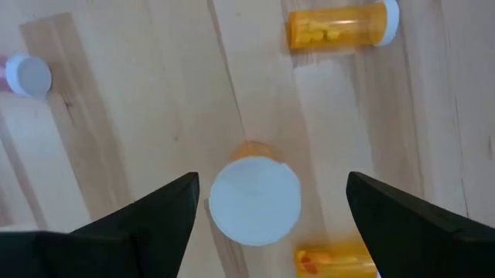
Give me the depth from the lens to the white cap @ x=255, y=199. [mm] ~117 millimetres.
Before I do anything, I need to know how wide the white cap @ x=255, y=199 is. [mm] ~43 millimetres.
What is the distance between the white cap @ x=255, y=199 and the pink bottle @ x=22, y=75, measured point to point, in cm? ~16.2 centimetres.
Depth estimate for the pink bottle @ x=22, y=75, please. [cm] ~15.4 centimetres.
